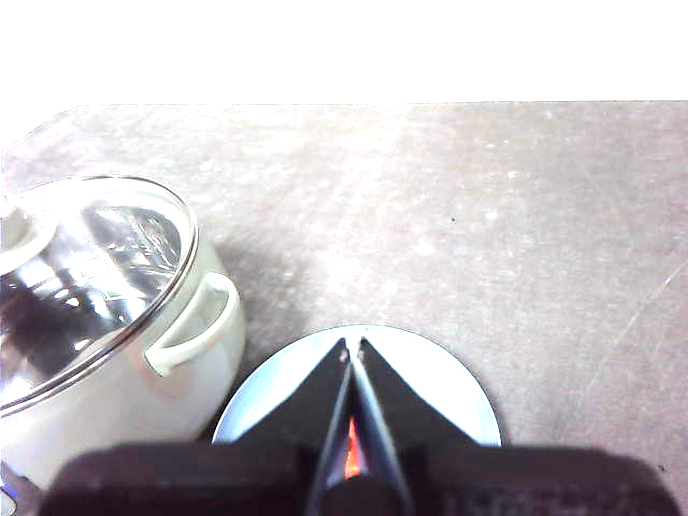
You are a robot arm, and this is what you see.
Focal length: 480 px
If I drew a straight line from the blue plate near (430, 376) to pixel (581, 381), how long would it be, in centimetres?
11.3 cm
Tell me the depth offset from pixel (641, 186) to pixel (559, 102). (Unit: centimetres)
16.8 cm
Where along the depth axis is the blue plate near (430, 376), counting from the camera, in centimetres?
38.2 cm
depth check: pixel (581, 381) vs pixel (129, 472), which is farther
pixel (581, 381)
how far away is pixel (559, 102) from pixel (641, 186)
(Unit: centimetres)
22.2 cm
